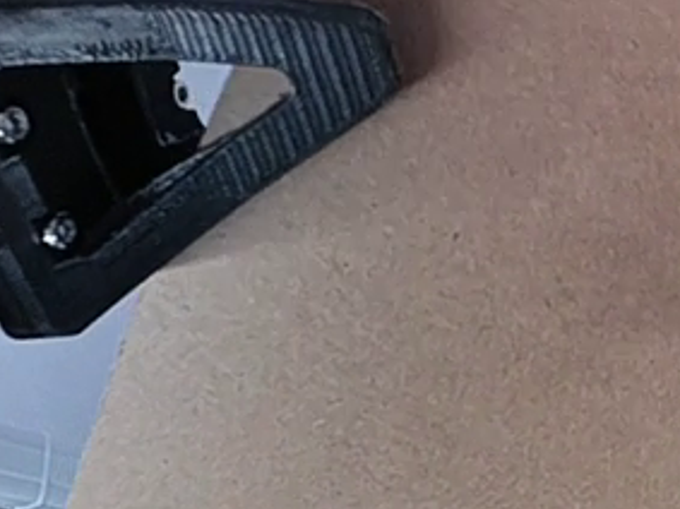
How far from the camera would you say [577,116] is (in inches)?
4.83

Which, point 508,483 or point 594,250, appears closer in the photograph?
point 594,250

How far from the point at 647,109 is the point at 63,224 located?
0.102 m

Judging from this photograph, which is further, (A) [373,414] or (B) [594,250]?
(A) [373,414]

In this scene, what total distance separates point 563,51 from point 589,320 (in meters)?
0.049

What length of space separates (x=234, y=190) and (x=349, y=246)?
0.075ft

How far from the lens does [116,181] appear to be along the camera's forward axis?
152 mm

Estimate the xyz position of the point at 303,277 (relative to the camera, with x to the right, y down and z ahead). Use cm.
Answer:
(-0.7, 0.4, 15.2)

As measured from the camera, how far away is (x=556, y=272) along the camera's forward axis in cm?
13.8

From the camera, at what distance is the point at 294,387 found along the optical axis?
16.5 centimetres

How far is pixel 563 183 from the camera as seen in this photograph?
0.423 ft

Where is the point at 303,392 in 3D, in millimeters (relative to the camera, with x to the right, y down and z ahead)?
(-7, 28, 165)

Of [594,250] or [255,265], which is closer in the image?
[594,250]

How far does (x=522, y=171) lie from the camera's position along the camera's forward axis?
13.0 cm

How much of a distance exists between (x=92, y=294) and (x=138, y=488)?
0.063 m

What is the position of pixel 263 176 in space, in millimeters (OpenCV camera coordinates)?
(-13, -13, 137)

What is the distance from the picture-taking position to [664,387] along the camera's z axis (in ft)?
0.467

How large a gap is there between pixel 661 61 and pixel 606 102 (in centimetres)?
1.1

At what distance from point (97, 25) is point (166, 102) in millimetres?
30

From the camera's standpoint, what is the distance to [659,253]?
0.130 m

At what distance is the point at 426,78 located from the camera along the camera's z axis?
126 millimetres
